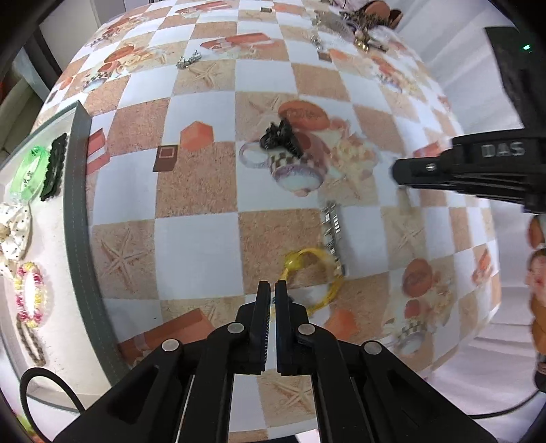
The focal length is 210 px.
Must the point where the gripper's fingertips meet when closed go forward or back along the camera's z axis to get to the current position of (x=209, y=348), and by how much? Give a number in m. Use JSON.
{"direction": "back", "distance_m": 0.070}

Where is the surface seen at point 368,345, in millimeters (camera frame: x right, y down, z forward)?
(34, 40, 63)

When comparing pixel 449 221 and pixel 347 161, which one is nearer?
pixel 347 161

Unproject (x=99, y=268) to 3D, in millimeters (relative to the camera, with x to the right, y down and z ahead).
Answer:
(-146, 30, 128)

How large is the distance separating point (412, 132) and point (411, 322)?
9.42 inches

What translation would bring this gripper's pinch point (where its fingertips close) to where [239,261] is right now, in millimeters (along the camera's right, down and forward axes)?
(-26, -14, 22)

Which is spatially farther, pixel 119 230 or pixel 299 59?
pixel 299 59

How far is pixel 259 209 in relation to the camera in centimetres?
16.1

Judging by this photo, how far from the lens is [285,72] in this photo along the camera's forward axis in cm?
19.1

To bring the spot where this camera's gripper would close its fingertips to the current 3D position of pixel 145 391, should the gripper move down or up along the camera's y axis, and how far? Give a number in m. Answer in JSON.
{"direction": "down", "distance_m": 0.016}

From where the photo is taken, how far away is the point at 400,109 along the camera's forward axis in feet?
0.73

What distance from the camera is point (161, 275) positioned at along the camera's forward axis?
139mm

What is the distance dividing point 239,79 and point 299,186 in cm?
13.7

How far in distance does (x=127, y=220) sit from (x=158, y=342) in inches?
3.93

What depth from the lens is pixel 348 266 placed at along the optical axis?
0.17 meters

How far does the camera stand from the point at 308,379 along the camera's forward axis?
146 millimetres

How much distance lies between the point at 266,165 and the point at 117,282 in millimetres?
157

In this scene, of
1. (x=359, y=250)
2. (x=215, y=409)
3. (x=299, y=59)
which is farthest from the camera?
(x=299, y=59)

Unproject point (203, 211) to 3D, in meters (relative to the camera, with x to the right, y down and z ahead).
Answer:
(-0.054, -0.016, 0.153)

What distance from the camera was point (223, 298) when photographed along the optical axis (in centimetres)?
14.6

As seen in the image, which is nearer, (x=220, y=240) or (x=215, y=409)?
(x=215, y=409)

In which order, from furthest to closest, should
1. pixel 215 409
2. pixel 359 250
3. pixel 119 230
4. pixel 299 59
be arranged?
1. pixel 299 59
2. pixel 359 250
3. pixel 119 230
4. pixel 215 409

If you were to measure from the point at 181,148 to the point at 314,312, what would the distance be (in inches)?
6.93

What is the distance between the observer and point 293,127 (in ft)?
0.59

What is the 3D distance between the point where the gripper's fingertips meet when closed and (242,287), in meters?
0.03

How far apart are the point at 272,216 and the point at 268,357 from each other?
0.367 feet

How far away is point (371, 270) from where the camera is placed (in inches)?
6.82
